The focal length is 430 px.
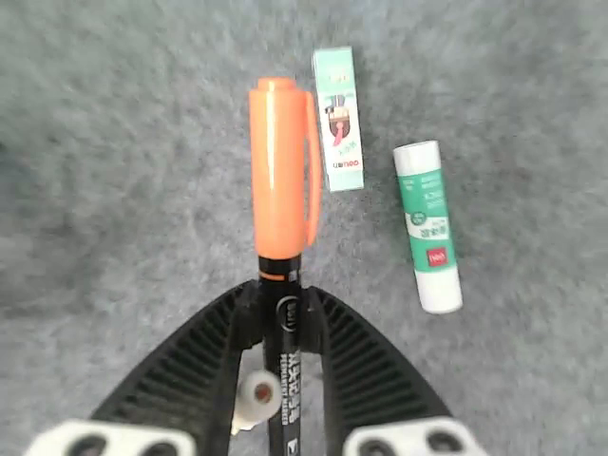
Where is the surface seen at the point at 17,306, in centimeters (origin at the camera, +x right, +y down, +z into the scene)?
(-13.6, 3.6, 19.8)

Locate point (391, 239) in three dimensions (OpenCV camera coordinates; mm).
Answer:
(39, 6, 214)

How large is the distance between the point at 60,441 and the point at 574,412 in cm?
26.6

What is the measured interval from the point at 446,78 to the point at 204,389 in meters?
0.178

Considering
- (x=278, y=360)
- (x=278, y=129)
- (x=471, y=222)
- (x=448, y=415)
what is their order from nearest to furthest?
(x=448, y=415) < (x=278, y=129) < (x=278, y=360) < (x=471, y=222)

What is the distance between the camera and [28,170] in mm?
189

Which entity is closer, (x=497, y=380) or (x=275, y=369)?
(x=275, y=369)

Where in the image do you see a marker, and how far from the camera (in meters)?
(282, 180), 0.112 meters

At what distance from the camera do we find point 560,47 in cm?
20.9

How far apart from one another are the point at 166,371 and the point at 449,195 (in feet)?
0.541

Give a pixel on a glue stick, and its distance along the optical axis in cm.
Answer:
(427, 226), 19.7 cm

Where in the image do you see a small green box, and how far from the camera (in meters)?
(338, 119), 0.186 meters

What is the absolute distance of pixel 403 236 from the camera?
0.705 ft

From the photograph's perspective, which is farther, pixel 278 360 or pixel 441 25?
pixel 441 25

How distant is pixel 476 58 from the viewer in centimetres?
20.5

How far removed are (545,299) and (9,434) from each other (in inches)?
11.02

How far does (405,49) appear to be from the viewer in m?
0.200

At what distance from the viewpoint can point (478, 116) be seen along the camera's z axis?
21.0 centimetres

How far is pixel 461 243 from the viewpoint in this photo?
0.719 ft

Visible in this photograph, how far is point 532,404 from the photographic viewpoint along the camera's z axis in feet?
0.783
